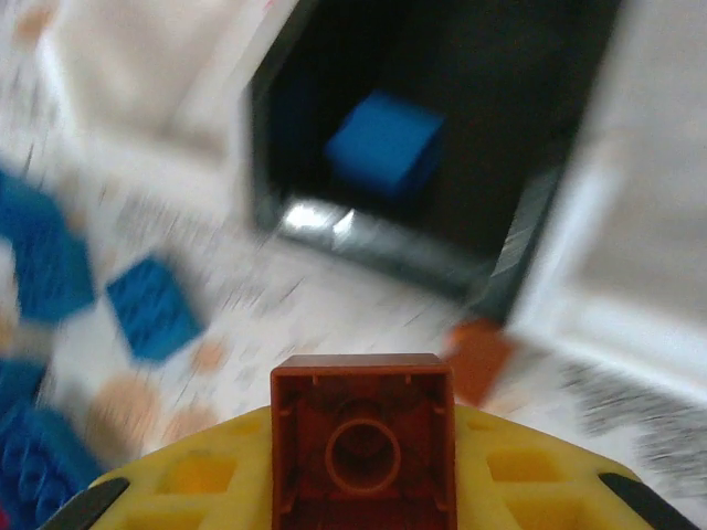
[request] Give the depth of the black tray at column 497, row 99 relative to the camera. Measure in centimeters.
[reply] about 22.5 cm
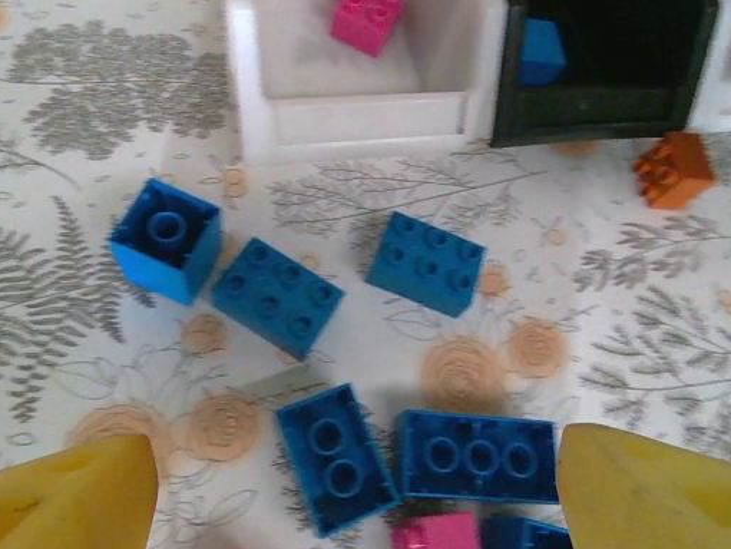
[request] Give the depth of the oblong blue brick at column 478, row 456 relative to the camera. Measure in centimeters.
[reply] about 22.6 cm
